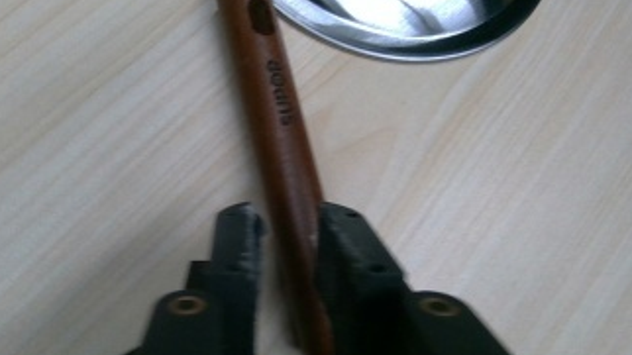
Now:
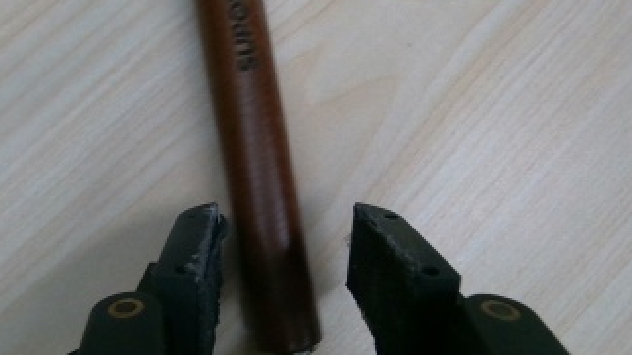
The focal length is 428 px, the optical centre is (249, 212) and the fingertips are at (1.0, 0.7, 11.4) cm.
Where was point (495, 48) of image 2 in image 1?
[471, 103]
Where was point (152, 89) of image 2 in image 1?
[196, 144]
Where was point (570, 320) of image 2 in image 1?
[559, 325]
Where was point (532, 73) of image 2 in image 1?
[502, 122]
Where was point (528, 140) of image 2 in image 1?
[506, 175]
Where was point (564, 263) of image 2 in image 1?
[548, 276]
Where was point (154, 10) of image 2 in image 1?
[195, 81]
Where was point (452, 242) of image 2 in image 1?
[454, 262]
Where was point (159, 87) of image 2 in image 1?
[202, 142]
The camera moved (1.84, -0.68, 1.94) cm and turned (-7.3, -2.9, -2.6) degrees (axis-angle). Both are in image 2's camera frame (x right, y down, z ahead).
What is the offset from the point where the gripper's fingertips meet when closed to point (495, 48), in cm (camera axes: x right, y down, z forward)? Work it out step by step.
Match in image 1: (471, 103)
Lens distortion: small
Corrected for the turn = (471, 103) rotated by (7.3, 2.9, 2.6) degrees = (516, 50)
Parallax in x = 516 − 495 = 21 px
Pixels from centre = 516 − 249 = 267 px
Depth = (focal length × move right − pixels from centre × move ahead) ÷ parallax = (428 × 1.84 − 267 × 1.94) ÷ 21 = (787.52 − 517.98) ÷ 21 = 269.54 ÷ 21 = 12.8 cm
Right of the camera = (x − centre x) × depth ÷ focal length = (495 − 249) × 12.8 ÷ 428 = 7.4 cm
Down from the camera = (y − centre y) × depth ÷ focal length = (48 − 212) × 12.8 ÷ 428 = -4.9 cm
From the fingertips = (right, down, depth) − fingertips = (7.4, -4.9, 12.8) − (1.0, 0.7, 11.4) = (6.4, -5.6, 1.4) cm
Between the fingers? no
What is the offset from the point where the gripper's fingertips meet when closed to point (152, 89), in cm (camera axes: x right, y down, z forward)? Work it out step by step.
Match in image 1: (196, 144)
Lens distortion: small
Corrected for the turn = (196, 144) rotated by (7.3, 2.9, 2.6) degrees = (221, 85)
Parallax in x = 221 − 152 = 69 px
Pixels from centre = 221 − 249 = -28 px
Depth = (focal length × move right − pixels from centre × move ahead) ÷ parallax = (428 × 1.84 − (-28) × 1.94) ÷ 69 = (787.52 − (-54.32)) ÷ 69 = 841.84 ÷ 69 = 12.2 cm
Right of the camera = (x − centre x) × depth ÷ focal length = (152 − 249) × 12.2 ÷ 428 = -2.8 cm
Down from the camera = (y − centre y) × depth ÷ focal length = (89 − 212) × 12.2 ÷ 428 = -3.5 cm
From the fingertips = (right, down, depth) − fingertips = (-2.8, -3.5, 12.2) − (1.0, 0.7, 11.4) = (-3.8, -4.2, 0.8) cm
Between the fingers? no
